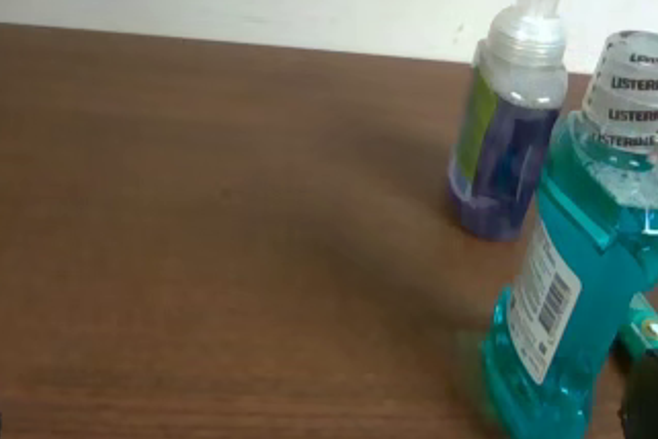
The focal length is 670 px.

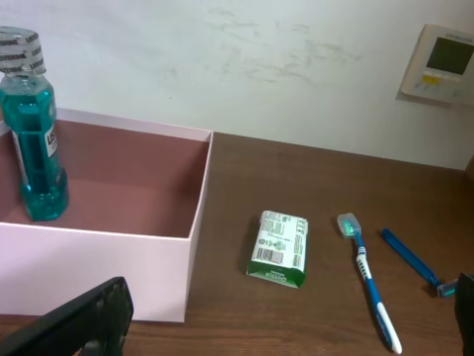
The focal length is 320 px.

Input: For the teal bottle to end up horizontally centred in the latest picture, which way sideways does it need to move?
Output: right
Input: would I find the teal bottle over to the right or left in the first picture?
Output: right
